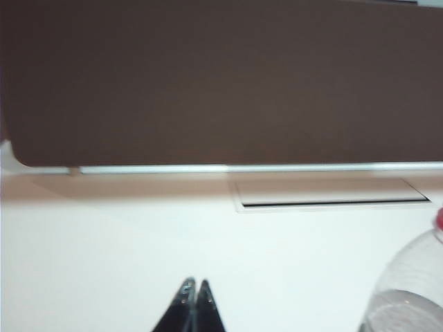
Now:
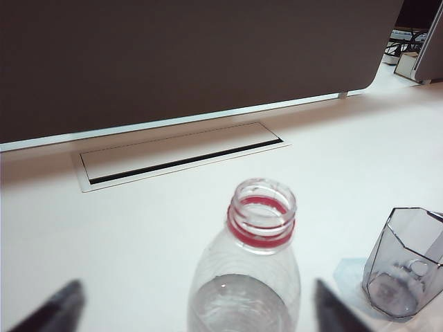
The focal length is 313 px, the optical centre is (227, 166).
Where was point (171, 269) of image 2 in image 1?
[318, 294]
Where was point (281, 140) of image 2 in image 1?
[429, 200]
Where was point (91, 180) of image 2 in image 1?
[244, 205]
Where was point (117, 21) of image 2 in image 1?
[288, 78]
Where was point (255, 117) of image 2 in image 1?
[396, 174]
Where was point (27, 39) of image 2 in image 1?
[220, 88]
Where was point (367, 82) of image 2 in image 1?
out of view
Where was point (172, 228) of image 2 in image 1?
[317, 259]
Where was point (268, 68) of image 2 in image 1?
[418, 127]
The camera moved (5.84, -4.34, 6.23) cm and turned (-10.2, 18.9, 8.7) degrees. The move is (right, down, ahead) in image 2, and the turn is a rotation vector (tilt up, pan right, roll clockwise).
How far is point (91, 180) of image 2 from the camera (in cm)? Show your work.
Same point in image 1: (244, 205)
Lens distortion: small
Without the rotation = (244, 205) rotated by (10.2, -18.9, -8.7) degrees = (140, 154)
Parallax in x = 140 - 91 = 49 px
Pixels from centre = 140 - 227 = -87 px
Depth = (focal length * move right - pixels from centre * move ahead) / parallax = (313 * 5.84 - (-87) * 6.23) / 49 = (1827.92 - (-542.01)) / 49 = 2369.93 / 49 = 48.4 cm
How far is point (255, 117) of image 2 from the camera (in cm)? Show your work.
Same point in image 1: (396, 174)
Lens distortion: small
Without the rotation = (396, 174) rotated by (10.2, -18.9, -8.7) degrees = (276, 104)
Parallax in x = 276 - 255 = 21 px
Pixels from centre = 276 - 227 = 49 px
Depth = (focal length * move right - pixels from centre * move ahead) / parallax = (313 * 5.84 - 49 * 6.23) / 21 = (1827.92 - 305.27) / 21 = 1522.65 / 21 = 72.5 cm
